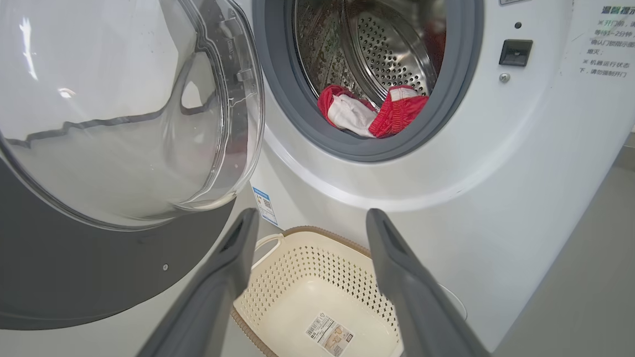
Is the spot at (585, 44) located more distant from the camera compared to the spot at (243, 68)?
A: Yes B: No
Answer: B: No
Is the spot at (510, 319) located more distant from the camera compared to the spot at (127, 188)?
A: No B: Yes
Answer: B: Yes
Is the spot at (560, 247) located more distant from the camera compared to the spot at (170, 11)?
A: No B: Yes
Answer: B: Yes
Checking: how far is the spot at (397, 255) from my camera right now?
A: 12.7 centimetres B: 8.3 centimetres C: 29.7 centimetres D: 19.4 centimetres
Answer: B: 8.3 centimetres
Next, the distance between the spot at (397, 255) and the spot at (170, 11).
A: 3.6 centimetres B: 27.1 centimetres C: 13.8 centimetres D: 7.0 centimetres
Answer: B: 27.1 centimetres
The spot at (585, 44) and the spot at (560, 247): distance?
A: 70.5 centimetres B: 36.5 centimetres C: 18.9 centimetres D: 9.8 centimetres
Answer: C: 18.9 centimetres
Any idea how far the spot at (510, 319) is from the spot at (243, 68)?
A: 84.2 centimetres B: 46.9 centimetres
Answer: B: 46.9 centimetres
